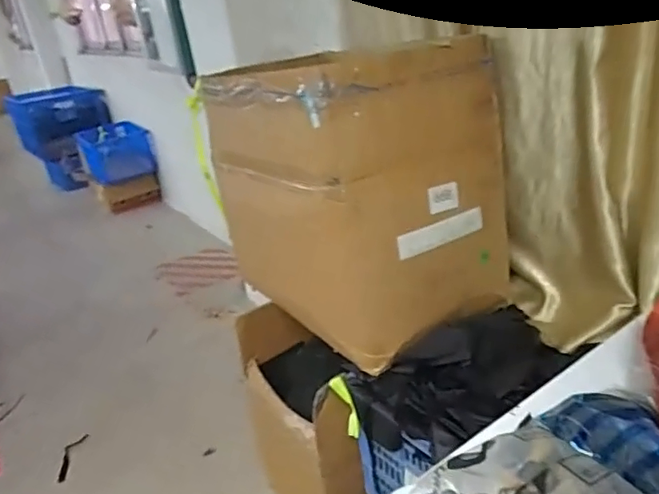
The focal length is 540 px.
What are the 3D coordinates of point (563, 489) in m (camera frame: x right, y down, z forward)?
(0.266, 0.275, 0.603)

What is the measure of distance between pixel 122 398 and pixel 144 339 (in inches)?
14.79

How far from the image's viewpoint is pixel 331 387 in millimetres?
1087

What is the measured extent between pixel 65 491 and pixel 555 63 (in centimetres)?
181.0

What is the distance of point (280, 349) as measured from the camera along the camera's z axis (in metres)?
1.50

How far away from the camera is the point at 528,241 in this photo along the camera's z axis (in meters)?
1.23

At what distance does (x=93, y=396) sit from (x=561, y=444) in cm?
185.1

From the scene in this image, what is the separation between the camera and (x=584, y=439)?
62.2 centimetres

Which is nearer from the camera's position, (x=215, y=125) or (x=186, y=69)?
(x=215, y=125)

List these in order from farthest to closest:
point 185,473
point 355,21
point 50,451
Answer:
point 50,451 > point 185,473 > point 355,21

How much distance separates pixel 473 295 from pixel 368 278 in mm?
228

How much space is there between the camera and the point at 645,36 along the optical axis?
3.034ft

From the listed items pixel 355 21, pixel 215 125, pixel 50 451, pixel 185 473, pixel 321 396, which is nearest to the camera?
pixel 321 396

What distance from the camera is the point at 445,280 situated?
1.03m

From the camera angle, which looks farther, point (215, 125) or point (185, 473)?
point (185, 473)

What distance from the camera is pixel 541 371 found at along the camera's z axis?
916 millimetres

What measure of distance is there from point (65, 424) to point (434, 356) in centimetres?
152.7

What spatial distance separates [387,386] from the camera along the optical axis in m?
1.02

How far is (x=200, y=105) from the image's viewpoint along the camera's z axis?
1374mm

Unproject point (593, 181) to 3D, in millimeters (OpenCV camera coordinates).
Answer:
(495, -123, 995)

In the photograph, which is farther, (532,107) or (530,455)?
(532,107)

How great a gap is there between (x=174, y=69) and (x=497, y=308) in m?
1.80

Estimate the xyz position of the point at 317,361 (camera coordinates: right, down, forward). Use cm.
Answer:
(-3.1, 32.0, 152.1)
